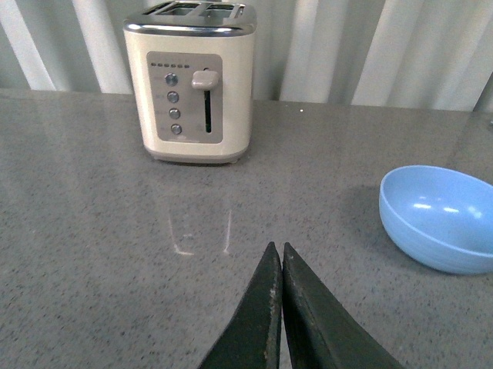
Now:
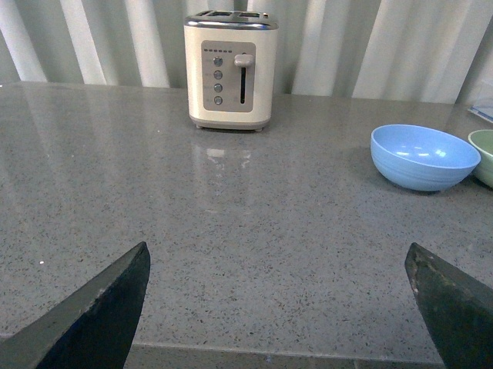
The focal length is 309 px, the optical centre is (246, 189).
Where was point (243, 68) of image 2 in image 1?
[206, 90]
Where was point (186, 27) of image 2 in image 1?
[126, 32]
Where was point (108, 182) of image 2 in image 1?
[11, 264]
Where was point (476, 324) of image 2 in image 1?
on the gripper
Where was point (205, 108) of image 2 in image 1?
[160, 138]
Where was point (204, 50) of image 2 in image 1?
[151, 64]
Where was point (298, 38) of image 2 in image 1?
[286, 33]
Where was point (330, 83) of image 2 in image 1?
[326, 87]
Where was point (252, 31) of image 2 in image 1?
[216, 38]
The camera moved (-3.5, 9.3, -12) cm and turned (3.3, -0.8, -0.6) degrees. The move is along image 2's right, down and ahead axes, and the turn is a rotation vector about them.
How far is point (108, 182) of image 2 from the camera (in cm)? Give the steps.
In image 1: (11, 264)
Lens distortion: small
Corrected for the turn = (11, 264) rotated by (-3.3, 0.8, 0.6) degrees = (13, 280)
Parallax in y = 280 - 182 = 98 px
Pixels from centre = 280 - 189 = 91 px
Depth = (focal length * move down - pixels from centre * move ahead) / parallax = (309 * 9.3 - 91 * (-12)) / 98 = (2873.7 - (-1092)) / 98 = 3965.7 / 98 = 40.5 cm
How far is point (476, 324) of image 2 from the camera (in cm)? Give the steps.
In image 1: it moves with the camera, so can't triangulate
Depth by eye ≈ 7.3 cm
